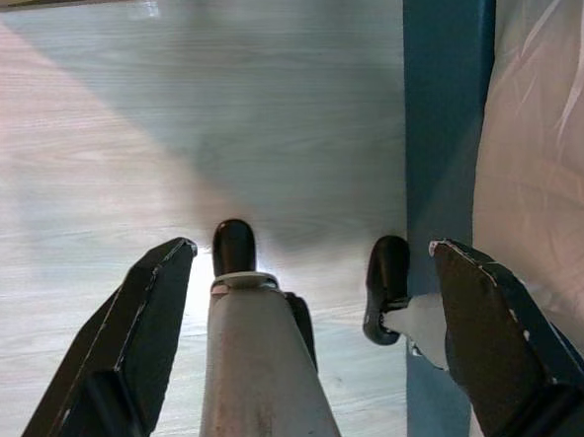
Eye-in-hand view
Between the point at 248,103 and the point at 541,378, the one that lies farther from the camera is the point at 248,103.
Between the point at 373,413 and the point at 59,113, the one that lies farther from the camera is the point at 373,413.
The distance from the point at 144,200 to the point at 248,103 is 21.7 centimetres.
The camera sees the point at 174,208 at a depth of 61.4 centimetres.
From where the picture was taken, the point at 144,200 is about 60.8 centimetres away.
